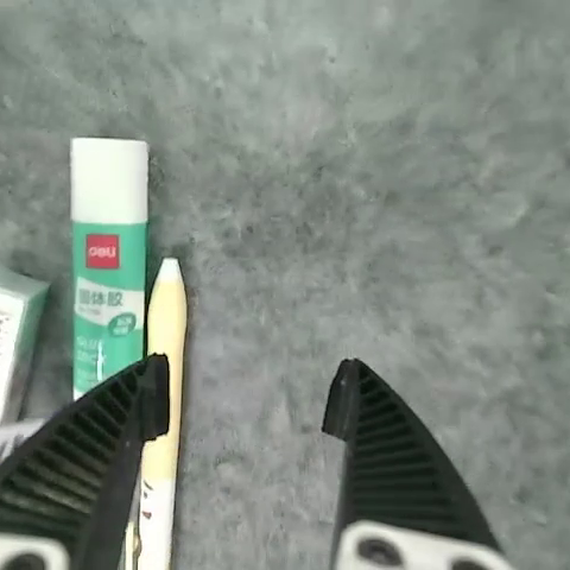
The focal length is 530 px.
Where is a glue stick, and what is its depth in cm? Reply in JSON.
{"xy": [107, 261], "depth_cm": 14.3}
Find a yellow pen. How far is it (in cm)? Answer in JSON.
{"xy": [163, 320], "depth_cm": 15.2}
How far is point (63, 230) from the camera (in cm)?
15.8
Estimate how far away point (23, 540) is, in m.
0.073
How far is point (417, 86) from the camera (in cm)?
14.5
